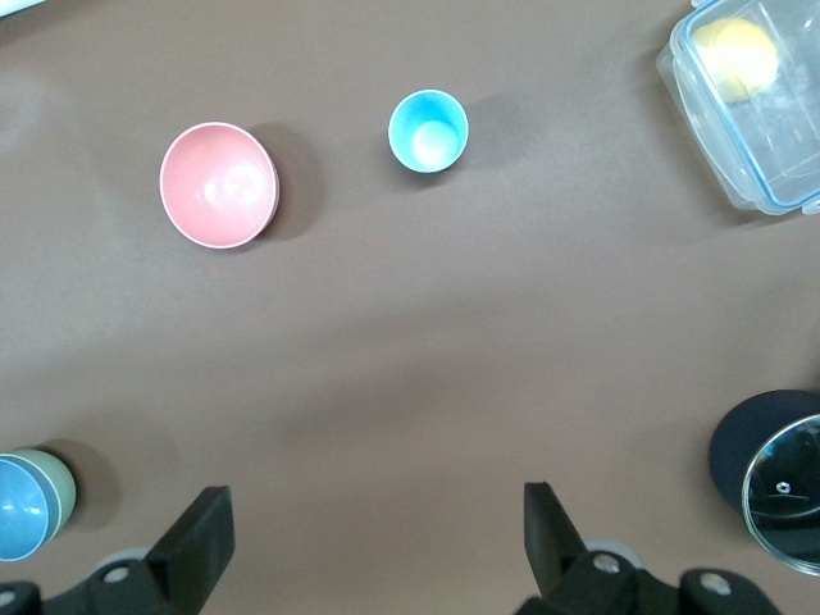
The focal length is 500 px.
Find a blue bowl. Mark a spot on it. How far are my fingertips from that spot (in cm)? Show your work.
Where the fingertips would meet: at (380, 490), depth ≈ 16.4 cm
Blue bowl: at (23, 505), depth ≈ 61.7 cm
Forward = object depth - fingertip depth = 61.7 - 16.4 = 45.3 cm
Right of the fingertips ≈ -47.8 cm
Down from the fingertips ≈ 18.6 cm
Distance = √(forward² + right² + down²) = √(45.3² + (-47.8)² + 18.6²) = 68.4 cm
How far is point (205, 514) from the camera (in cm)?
13.1
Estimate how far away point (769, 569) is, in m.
0.576
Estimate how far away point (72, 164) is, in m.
0.609
